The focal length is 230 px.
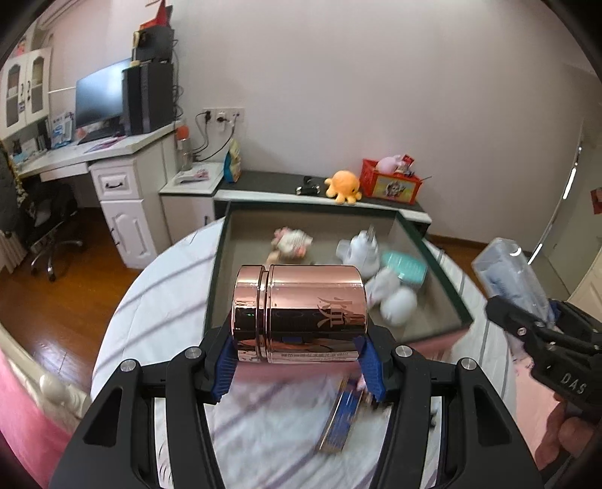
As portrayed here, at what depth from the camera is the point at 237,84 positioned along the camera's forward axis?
3.338ft

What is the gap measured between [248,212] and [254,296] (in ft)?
0.86

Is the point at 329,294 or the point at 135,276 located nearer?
the point at 329,294

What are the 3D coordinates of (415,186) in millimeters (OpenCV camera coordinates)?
(703, -358, 1189)

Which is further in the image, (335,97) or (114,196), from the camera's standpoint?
(335,97)

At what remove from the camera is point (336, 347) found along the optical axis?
8.9 cm

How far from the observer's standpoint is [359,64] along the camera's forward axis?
0.95 m

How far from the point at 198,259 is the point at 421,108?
4.865ft

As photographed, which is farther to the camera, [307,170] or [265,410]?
[307,170]

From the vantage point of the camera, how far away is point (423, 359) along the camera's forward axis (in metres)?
0.07

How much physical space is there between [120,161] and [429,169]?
178.7 cm

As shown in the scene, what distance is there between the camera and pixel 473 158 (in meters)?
1.25

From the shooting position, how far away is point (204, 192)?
1.03 meters

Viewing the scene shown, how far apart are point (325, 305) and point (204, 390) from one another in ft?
0.18

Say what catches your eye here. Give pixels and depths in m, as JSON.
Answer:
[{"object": "teal-lidded container", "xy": [405, 265], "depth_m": 0.285}, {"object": "blue flat pack", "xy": [341, 418], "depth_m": 0.160}, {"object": "shiny rose-gold metal cylinder tin", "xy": [299, 314], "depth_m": 0.089}]

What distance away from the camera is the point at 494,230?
1.65m

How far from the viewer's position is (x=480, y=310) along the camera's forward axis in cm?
27.8

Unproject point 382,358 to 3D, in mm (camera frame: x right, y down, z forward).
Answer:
(32, 40, 73)
